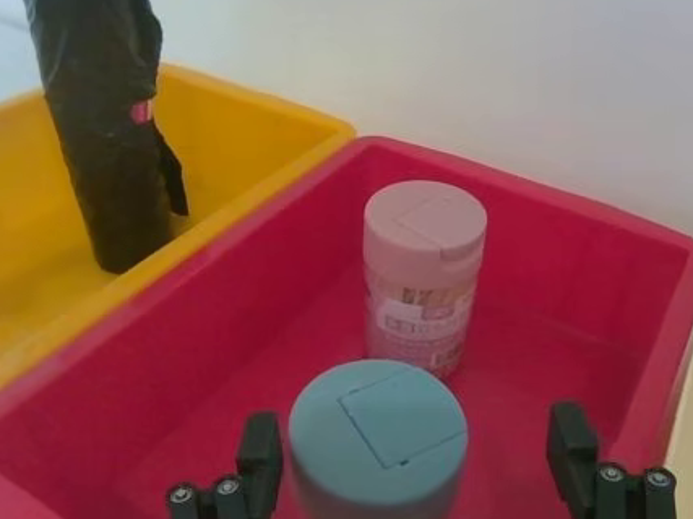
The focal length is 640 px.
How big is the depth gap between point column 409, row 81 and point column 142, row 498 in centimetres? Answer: about 17.6 cm
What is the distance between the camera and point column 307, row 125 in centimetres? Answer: about 35.8 cm
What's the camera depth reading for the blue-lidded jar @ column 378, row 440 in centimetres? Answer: about 16.8 cm
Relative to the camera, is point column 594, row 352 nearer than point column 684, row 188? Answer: yes
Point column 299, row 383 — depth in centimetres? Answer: about 29.4 cm
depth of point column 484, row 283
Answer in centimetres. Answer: about 33.1 cm
